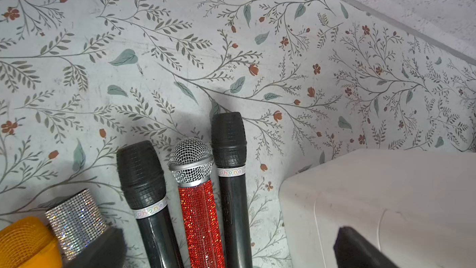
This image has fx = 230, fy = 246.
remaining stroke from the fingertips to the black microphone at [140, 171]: 12.3 cm
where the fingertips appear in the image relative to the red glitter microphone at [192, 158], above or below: below
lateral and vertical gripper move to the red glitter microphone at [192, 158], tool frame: 4.9 cm left; 7.1 cm down
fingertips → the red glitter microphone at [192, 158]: 16.6 cm
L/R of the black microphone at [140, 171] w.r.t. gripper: left
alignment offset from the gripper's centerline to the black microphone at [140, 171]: 10.0 cm left; 7.2 cm down
